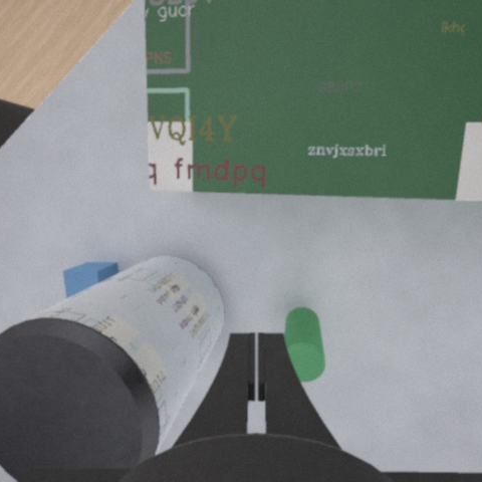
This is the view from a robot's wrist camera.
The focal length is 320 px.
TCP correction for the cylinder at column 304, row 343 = Right 24 millimetres, down 34 millimetres
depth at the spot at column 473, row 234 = 187 millimetres
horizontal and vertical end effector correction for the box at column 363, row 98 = Right 42 millimetres, up 77 millimetres
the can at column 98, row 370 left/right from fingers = Left 53 millimetres
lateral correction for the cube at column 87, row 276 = Left
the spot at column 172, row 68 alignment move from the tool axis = Left 37 millimetres, up 88 millimetres
